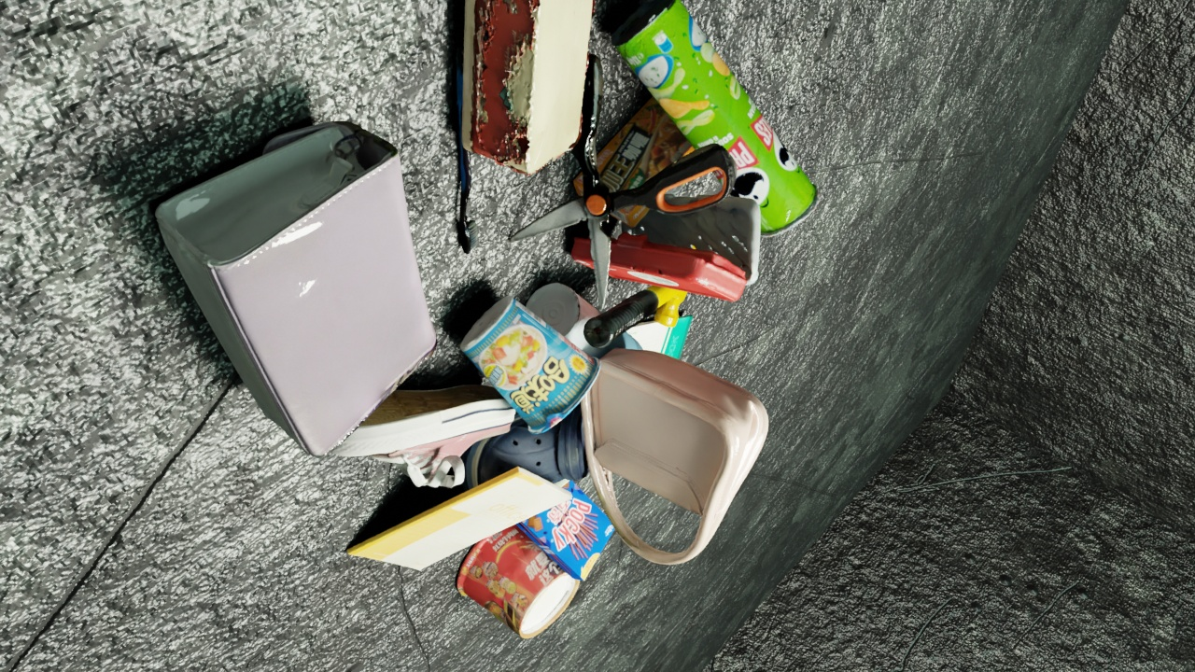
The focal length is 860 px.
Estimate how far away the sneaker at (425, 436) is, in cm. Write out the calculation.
Opposite edges: (352, 432), (507, 431)
Physical size parallel to the image plane ≈ 14.4 cm
Apparent size = √((507 - 352)² + (432 - 431)²) = 155 px
Depth = focal length · physical size / apparent size = 860 · 14.4 / 155 = 79.9 cm
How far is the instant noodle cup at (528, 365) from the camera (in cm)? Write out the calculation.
Opposite edges: (482, 315), (574, 409)
Physical size parallel to the image plane ≈ 12.6 cm
Apparent size = √((574 - 482)² + (409 - 315)²) = 132 px
Depth = focal length · physical size / apparent size = 860 · 12.6 / 132 = 82.1 cm
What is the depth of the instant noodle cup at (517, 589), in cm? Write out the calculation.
Opposite edges: (471, 547), (557, 619)
Physical size parallel to the image plane ≈ 14.6 cm
Apparent size = √((557 - 471)² + (619 - 547)²) = 112 px
Depth = focal length · physical size / apparent size = 860 · 14.6 / 112 = 112.1 cm
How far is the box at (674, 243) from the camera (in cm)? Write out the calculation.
Opposite edges: (567, 247), (759, 247)
Physical size parallel to the image plane ≈ 18.7 cm
Apparent size = 759 - 567 = 192 px
Depth = focal length · physical size / apparent size = 860 · 18.7 / 192 = 83.8 cm
